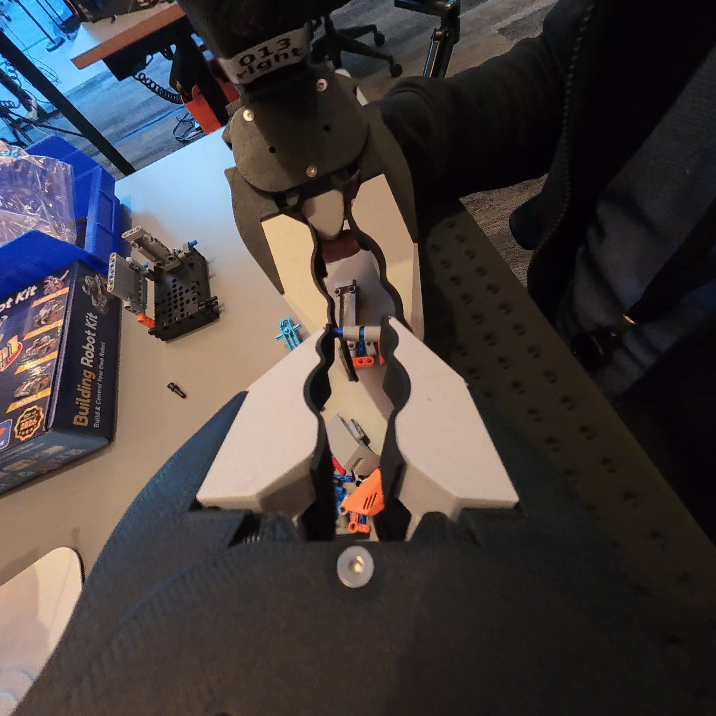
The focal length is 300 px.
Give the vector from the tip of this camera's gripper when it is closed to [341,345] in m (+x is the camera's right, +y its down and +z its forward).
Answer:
(-0.009, 0.008, 0.018)

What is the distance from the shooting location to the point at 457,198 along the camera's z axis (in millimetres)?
310

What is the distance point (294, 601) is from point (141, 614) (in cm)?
2.2

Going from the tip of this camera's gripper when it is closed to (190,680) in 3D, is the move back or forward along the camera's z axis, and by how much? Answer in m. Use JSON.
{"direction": "back", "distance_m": 0.113}

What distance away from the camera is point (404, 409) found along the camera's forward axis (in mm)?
85

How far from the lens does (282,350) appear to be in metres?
0.311

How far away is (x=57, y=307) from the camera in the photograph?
0.337 metres

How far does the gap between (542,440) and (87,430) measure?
40.4cm

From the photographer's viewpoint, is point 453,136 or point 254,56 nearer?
point 254,56

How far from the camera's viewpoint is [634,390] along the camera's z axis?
0.687 ft

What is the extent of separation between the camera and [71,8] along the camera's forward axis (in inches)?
46.19

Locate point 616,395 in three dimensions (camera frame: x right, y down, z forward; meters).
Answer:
(0.194, 0.028, 0.226)

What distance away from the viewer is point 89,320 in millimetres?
347

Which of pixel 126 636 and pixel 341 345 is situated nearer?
pixel 126 636

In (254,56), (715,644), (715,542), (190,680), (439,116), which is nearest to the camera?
(190,680)

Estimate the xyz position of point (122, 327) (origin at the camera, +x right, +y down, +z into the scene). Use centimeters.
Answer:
(-30.3, -3.9, 38.6)

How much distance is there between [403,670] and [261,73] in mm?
212

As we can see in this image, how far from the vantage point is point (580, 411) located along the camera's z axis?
0.677 feet

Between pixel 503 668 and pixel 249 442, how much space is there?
0.062 m

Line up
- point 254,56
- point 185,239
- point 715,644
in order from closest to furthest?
point 254,56 → point 715,644 → point 185,239

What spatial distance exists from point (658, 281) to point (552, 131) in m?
0.190

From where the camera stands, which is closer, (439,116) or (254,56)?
(254,56)

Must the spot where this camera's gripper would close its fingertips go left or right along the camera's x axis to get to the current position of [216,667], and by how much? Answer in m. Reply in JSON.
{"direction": "left", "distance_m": 0.019}

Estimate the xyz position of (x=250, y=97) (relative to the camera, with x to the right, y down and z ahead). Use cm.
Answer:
(-5.5, -13.4, 15.4)

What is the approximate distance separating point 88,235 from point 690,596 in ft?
2.110

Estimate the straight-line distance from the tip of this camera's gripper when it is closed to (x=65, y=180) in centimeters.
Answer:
53.1

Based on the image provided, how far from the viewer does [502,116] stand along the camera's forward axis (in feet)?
0.857
